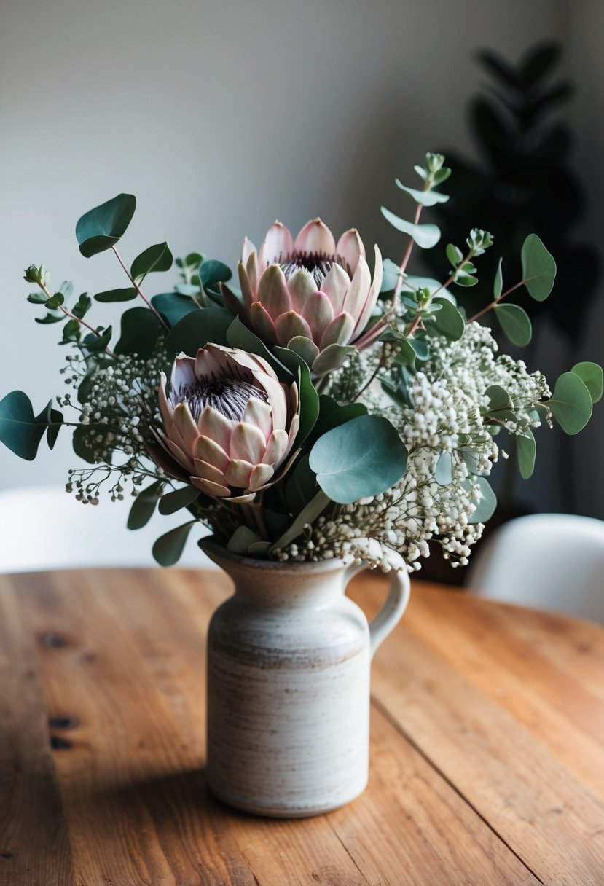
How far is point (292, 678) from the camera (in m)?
0.742
